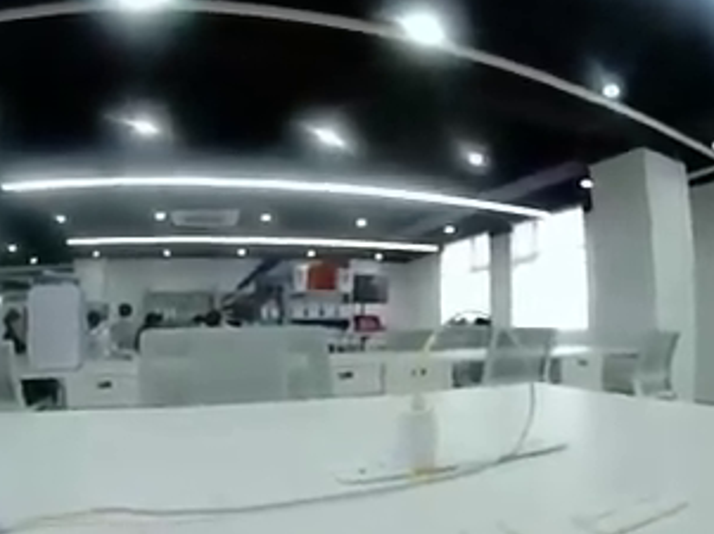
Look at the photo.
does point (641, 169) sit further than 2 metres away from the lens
Yes.

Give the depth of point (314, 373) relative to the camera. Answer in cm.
127.3 centimetres from the camera.

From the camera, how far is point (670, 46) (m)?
2.706 metres or so.

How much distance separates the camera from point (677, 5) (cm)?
Depth: 231.1 centimetres.

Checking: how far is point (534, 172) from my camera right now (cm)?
Around 492.9 centimetres.

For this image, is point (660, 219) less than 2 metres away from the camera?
No.

